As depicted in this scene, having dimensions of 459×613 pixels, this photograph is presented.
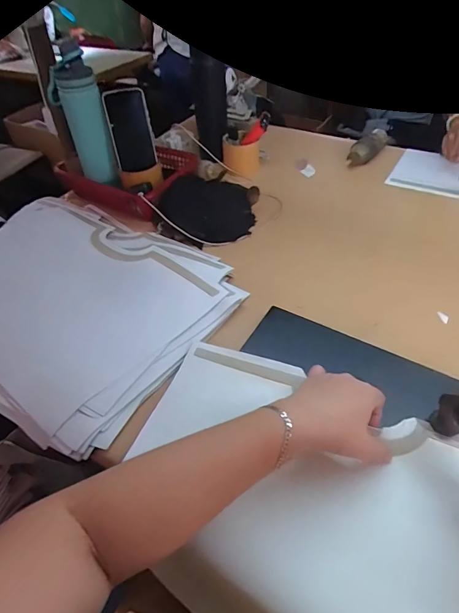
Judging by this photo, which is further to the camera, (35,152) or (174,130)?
(35,152)

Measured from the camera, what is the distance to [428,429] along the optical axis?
15.90 inches

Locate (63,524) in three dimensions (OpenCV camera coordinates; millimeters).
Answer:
(-114, 150, 253)

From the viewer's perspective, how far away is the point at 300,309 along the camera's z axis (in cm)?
56.0

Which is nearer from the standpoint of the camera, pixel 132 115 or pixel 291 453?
pixel 291 453

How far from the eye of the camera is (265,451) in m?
0.310

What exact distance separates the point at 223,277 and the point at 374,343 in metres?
0.245

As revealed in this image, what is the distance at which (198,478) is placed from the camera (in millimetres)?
294

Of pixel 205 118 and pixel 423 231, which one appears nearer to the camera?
pixel 423 231

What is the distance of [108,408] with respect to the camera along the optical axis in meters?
0.444

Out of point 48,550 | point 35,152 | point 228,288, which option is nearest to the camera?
point 48,550

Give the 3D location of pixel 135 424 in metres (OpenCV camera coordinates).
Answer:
(-0.115, 0.144, 0.451)

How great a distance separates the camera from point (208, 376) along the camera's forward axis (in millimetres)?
503

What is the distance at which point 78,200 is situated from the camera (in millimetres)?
776

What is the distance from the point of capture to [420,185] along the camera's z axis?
0.775 m

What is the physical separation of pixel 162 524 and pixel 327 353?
1.089 feet

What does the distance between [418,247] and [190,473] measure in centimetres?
55.9

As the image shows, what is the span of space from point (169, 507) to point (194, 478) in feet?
0.088

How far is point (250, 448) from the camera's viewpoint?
0.308 m

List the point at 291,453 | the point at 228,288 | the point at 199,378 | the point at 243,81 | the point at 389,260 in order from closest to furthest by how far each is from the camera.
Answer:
the point at 291,453 < the point at 199,378 < the point at 228,288 < the point at 389,260 < the point at 243,81

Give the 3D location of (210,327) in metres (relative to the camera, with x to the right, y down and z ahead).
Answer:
(-0.027, 0.030, 0.530)

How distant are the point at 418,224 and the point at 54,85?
70.4 centimetres

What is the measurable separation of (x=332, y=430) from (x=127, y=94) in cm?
65.9
